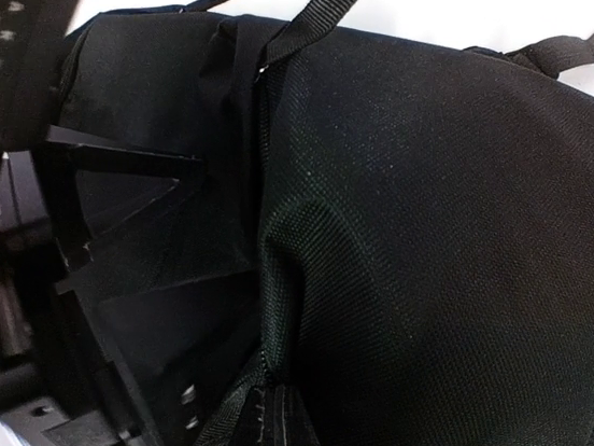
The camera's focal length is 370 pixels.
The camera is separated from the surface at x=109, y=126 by 19.4 cm.
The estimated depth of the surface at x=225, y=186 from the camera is 17.0 cm.
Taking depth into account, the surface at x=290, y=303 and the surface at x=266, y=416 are 3.9 cm apart.
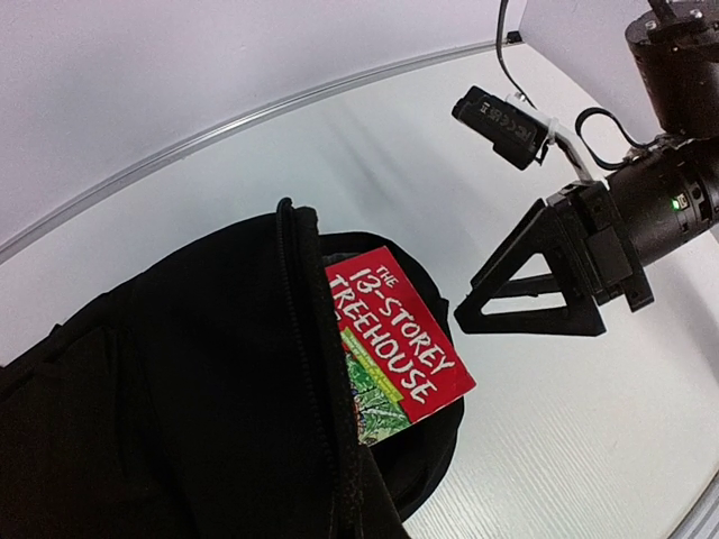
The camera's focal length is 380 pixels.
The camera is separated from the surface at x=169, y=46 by 37.1 cm.
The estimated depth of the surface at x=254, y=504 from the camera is 19.8 cm.
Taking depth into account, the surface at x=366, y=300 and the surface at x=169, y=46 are 37.6 cm apart.
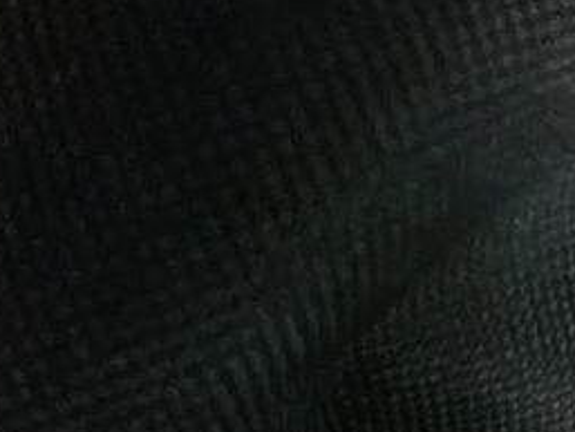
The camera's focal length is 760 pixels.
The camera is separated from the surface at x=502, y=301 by 7.7 cm.
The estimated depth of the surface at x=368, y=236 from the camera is 6.8 cm.
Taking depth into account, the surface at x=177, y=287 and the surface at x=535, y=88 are 3.8 cm apart.
